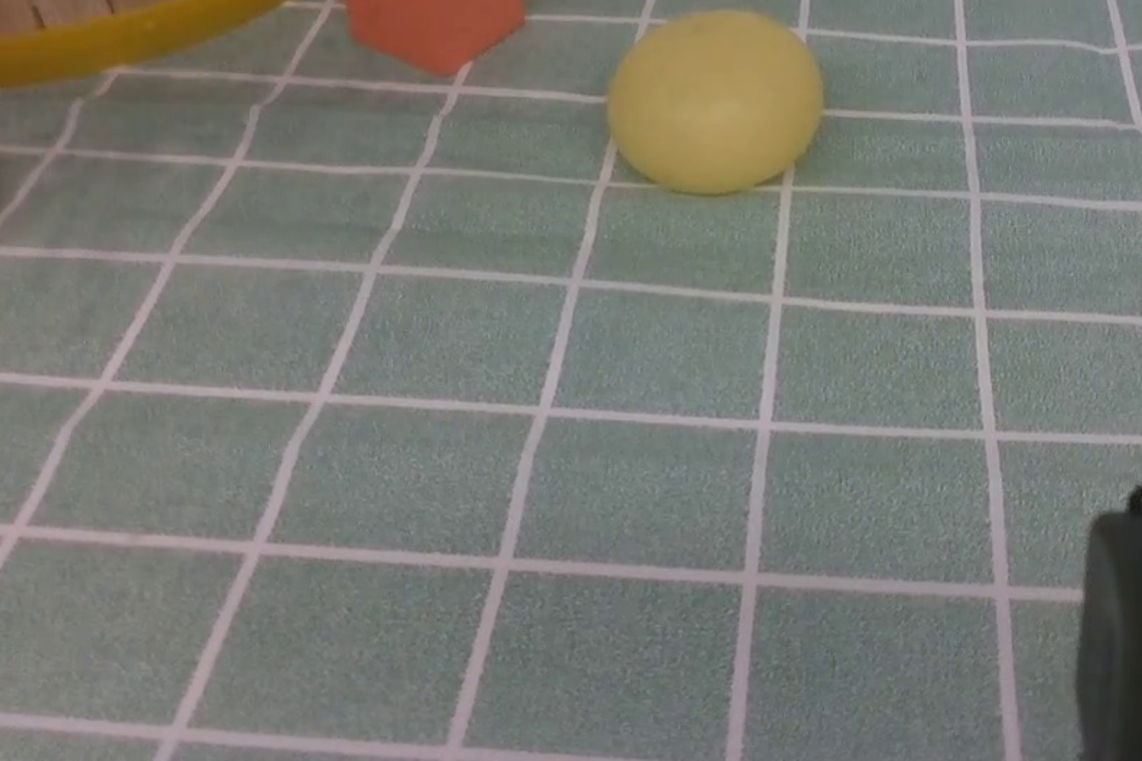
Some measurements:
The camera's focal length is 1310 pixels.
**How much jaw opening does the yellow bun at pixel (713, 101) require (millimetres)? Number only.**
51

**How far off is the yellow bun at pixel (713, 101) from whoever took this picture (millimetres)? Number only.**
296

